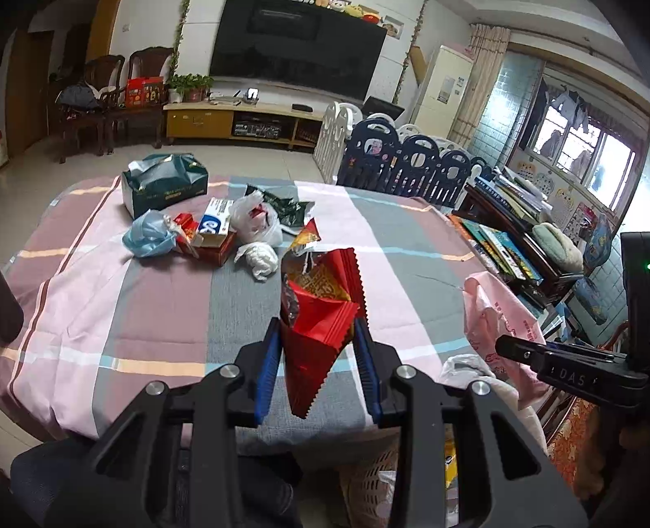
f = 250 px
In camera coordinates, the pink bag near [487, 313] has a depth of 173 millimetres.
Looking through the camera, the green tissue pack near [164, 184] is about 350 millimetres away.
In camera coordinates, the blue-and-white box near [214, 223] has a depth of 313 millimetres.
